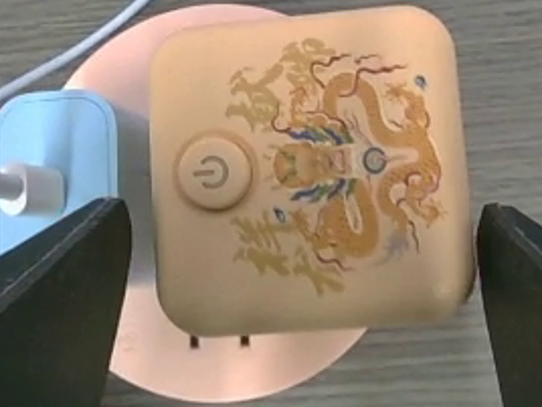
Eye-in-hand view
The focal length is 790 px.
Between the spot at pixel (x=189, y=345) and the spot at pixel (x=330, y=118), the nearer to the camera turns out to be the spot at pixel (x=330, y=118).
The real-world distance between the spot at pixel (x=211, y=219) and the spot at pixel (x=496, y=221) is approximately 0.048 meters.
In camera coordinates, the spot at pixel (x=496, y=221) has a depth of 0.133 meters.
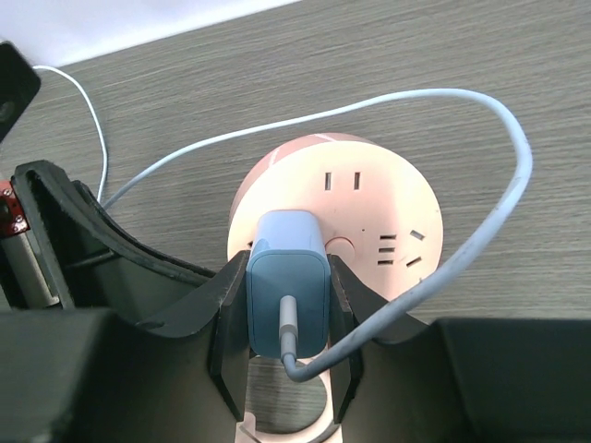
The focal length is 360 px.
Between the spot at pixel (x=241, y=49) and the spot at pixel (x=519, y=59), the nearer to the camera turns out to be the spot at pixel (x=519, y=59).
The real-world distance between the spot at pixel (x=519, y=59) and the spot at pixel (x=51, y=248) is approximately 0.283 meters.
In camera coordinates, the spot at pixel (x=51, y=248) has a depth of 0.119 meters.
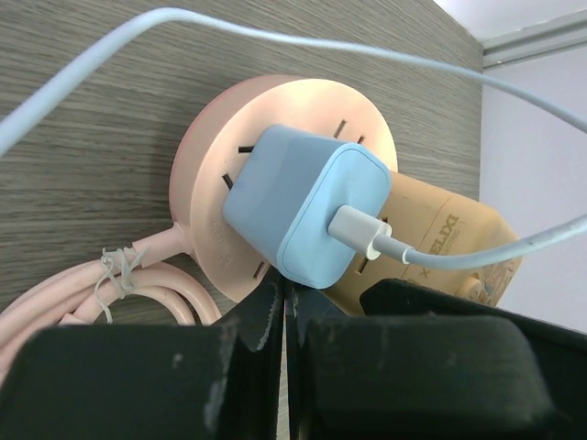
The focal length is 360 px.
Between the spot at pixel (x=226, y=80) and the spot at pixel (x=463, y=411), the nearer to the camera turns out to be the spot at pixel (x=463, y=411).
The real-world distance between the spot at pixel (x=358, y=305) and the spot at pixel (x=410, y=302) is approximately 0.021 meters.
In camera coordinates, the spot at pixel (x=410, y=302) has a depth of 0.106 meters.
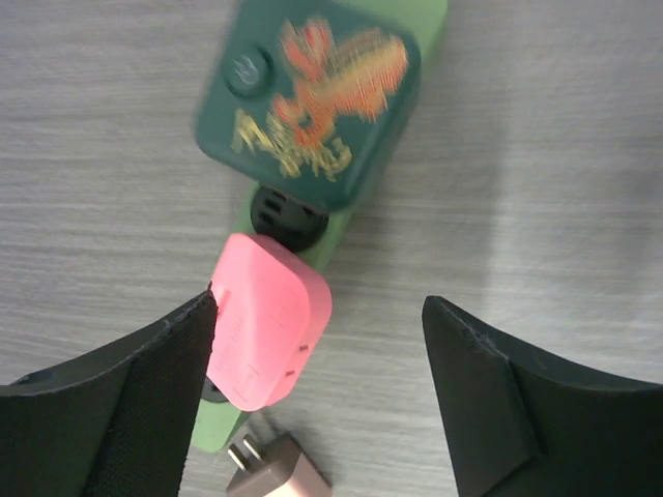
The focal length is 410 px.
Between the spot at pixel (x=53, y=313) and the spot at pixel (x=565, y=29), the nearer to the camera turns out to be the spot at pixel (x=565, y=29).
The real-world distance between the spot at pixel (x=350, y=480) and the spot at pixel (x=157, y=303) is approximately 0.153 meters.
In camera coordinates, the spot at pixel (x=642, y=66) has a depth of 0.172 meters.
